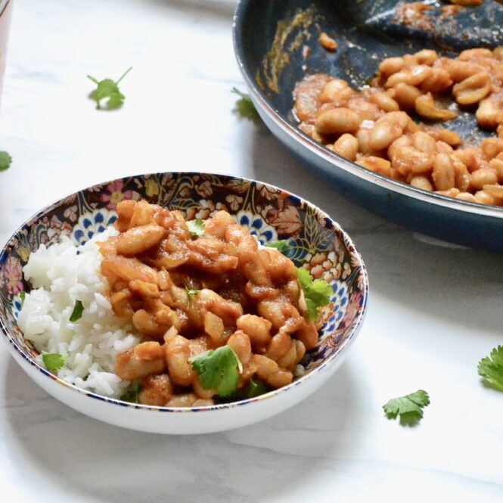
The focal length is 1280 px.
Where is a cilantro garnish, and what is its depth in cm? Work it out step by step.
Location: (314, 293)
Opposite edges: (304, 269), (318, 318)
Size in the image = sqrt((318 - 304)**2 + (318 - 269)**2) = 51 px
Actual size ~ 2.2 cm
Depth = focal length * actual size / size in the image = 1280 * 2.2 / 51 = 55.2 cm
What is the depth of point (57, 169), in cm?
67.3
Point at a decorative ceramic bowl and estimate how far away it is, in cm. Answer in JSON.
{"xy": [193, 200], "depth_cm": 60.3}
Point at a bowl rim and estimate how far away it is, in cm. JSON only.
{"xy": [214, 407], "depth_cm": 48.1}
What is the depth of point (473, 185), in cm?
61.2
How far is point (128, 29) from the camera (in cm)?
79.9
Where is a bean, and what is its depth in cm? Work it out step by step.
Location: (337, 121)
Opposite edges: (316, 123), (360, 119)
Size in the image = sqrt((360 - 316)**2 + (123 - 119)**2) = 44 px
Actual size ~ 2.3 cm
Depth = focal length * actual size / size in the image = 1280 * 2.3 / 44 = 66.9 cm
